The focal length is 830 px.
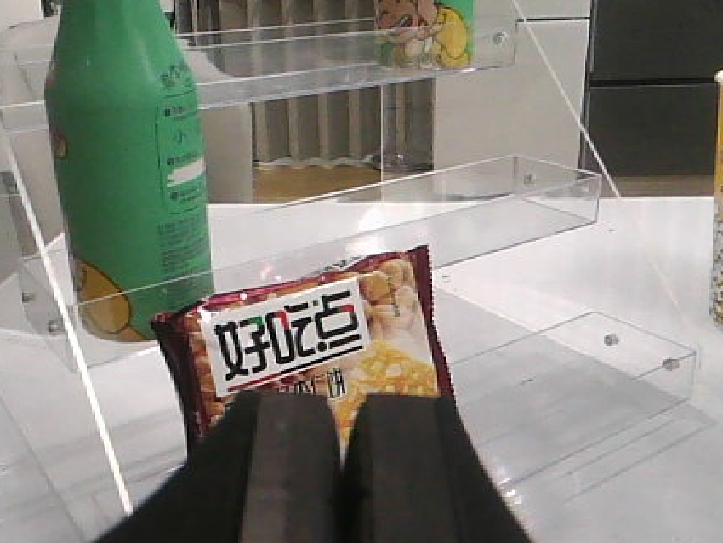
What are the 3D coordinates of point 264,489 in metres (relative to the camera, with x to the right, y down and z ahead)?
(-0.011, 0.024, 0.091)

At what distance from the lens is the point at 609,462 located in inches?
18.19

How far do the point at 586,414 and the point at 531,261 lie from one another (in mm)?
263

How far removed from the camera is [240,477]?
93 mm

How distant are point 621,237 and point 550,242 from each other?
70 mm

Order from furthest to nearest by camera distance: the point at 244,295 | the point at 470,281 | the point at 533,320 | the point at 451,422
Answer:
1. the point at 470,281
2. the point at 533,320
3. the point at 244,295
4. the point at 451,422

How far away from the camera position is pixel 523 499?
1.422 ft

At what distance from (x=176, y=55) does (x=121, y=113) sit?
0.04m

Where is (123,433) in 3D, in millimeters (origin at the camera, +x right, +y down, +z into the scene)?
(-144, 97, 503)

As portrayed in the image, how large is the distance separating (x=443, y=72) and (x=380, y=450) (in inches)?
16.90

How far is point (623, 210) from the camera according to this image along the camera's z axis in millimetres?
880

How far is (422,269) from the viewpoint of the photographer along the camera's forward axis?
0.42 metres

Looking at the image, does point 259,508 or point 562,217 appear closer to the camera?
point 259,508

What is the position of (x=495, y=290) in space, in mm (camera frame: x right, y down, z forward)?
(112, 15, 694)

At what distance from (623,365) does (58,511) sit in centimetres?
36.3

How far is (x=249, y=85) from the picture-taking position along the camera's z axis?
1.454ft

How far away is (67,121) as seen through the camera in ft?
1.16

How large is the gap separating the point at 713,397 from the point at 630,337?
89mm

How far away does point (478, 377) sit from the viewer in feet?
1.82

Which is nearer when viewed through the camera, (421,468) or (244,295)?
(421,468)

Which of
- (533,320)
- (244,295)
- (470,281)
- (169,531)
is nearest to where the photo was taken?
(169,531)

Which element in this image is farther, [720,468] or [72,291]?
[720,468]

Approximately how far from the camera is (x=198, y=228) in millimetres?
386
